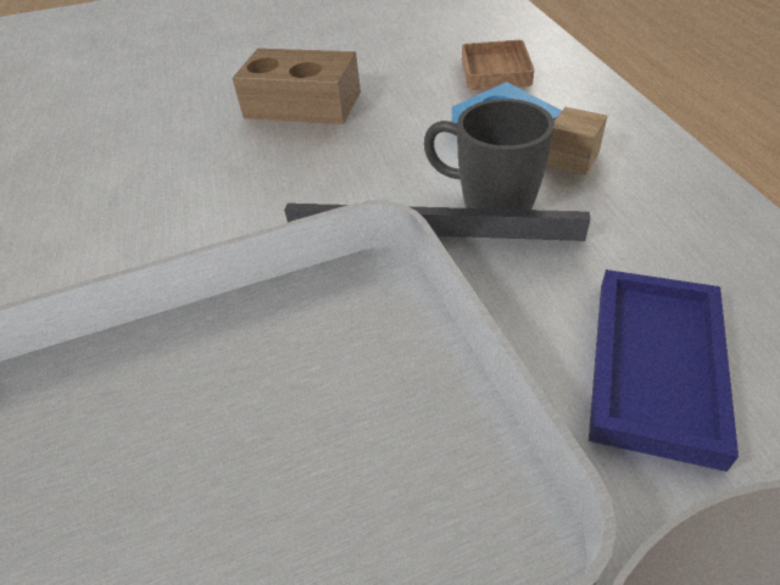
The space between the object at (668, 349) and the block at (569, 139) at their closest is 15.0 centimetres.
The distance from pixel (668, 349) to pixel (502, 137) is 24.1 centimetres.
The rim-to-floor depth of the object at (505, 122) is 7.7 centimetres.
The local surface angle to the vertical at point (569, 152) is 0 deg.
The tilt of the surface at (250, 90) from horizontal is 90 deg.
